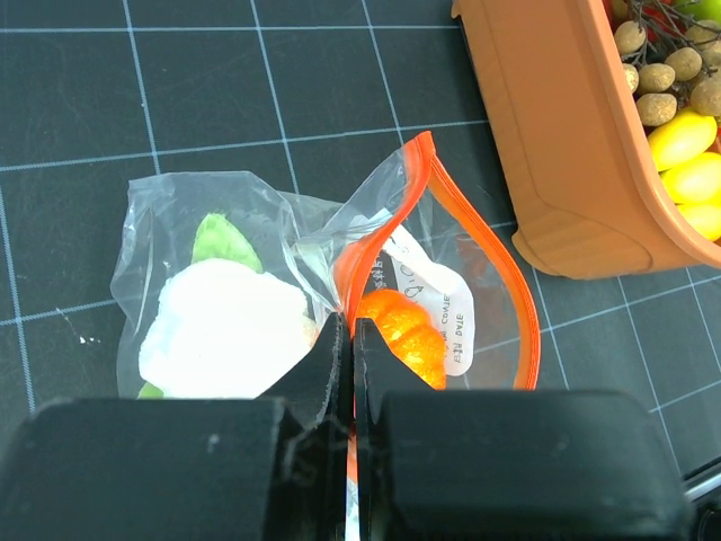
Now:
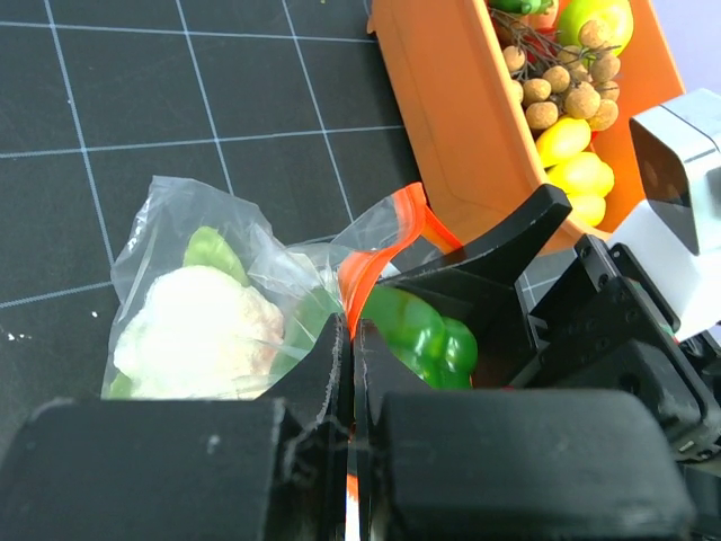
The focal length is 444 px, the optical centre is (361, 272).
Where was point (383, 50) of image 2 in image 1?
[468, 35]
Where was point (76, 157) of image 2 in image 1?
[147, 161]
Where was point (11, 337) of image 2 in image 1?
[82, 340]
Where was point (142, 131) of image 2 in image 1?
[211, 133]
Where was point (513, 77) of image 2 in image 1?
[626, 60]
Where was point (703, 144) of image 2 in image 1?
out of view
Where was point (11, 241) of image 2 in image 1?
[85, 246]
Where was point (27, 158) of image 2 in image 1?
[102, 163]
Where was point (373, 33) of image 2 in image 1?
[458, 17]
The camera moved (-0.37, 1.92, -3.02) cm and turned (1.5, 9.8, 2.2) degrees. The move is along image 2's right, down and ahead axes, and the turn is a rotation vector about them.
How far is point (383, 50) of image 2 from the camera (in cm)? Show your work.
Same point in image 1: (468, 35)
Lens distortion: small
Without the rotation = (468, 35) rotated by (-1.5, -9.8, -2.2) degrees = (381, 53)
Shift in y = 53 − 50 = 3 px, too small to triangulate
Estimated depth ≈ 47.6 cm
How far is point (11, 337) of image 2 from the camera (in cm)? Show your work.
Same point in image 1: (82, 340)
Lens distortion: small
Without the rotation = (82, 340) rotated by (-1.5, -9.8, -2.2) degrees = (-36, 376)
Shift in x = -36 − 11 = -47 px
Pixels from centre = -36 − 361 = -397 px
Depth = (focal length × move right − pixels from centre × move ahead) ÷ shift = (444 × (-0.37) − (-397) × (-3.02)) ÷ (-47) = (-164.28 − 1198.94) ÷ (-47) = -1363.22 ÷ (-47) = 29.0 cm
